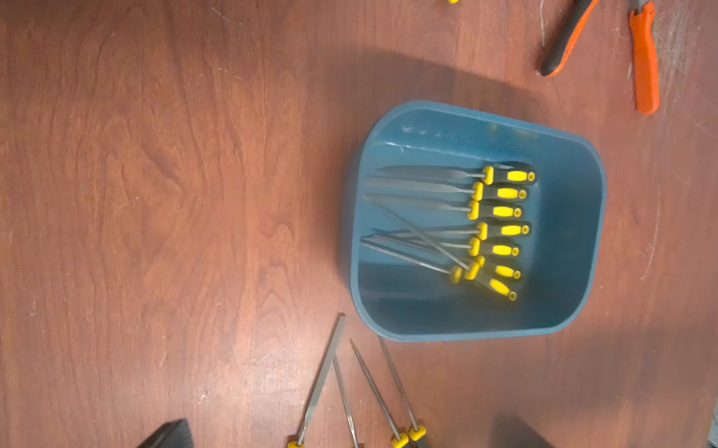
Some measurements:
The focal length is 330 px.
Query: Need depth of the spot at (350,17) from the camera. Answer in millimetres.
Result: 282 millimeters.
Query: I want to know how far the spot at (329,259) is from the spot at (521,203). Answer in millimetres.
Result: 210 millimeters.
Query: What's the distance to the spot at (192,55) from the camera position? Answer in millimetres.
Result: 240 millimeters.
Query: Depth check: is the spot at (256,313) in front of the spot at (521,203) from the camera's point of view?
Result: Yes.
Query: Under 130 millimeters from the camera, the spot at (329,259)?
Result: No.
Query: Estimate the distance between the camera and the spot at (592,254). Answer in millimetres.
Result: 313 millimeters.
